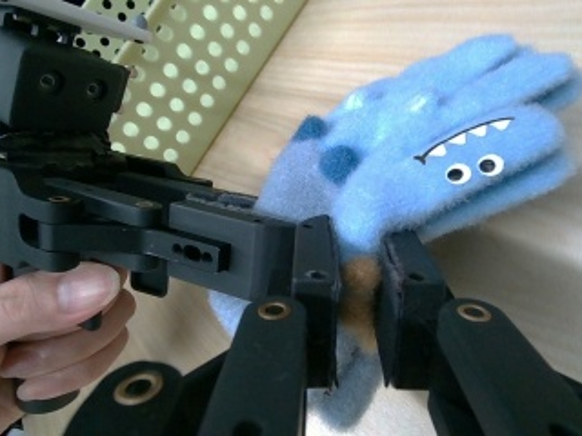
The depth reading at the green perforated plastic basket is 25.7 cm.
